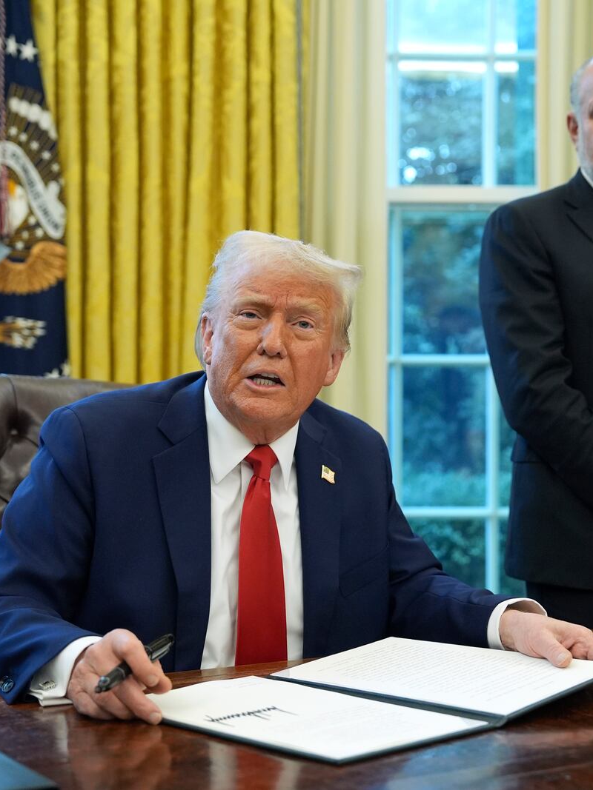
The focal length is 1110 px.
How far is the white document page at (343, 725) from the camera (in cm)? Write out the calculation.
Endpoints: (155, 697), (490, 727)
Actual size ≈ 34.9 cm
Size in pixels = √((490 - 155)² + (727 - 697)²) = 336 px
Distance from the camera = focal length × actual size / size in pixels = 1110 × 34.9 / 336 = 115.3 cm
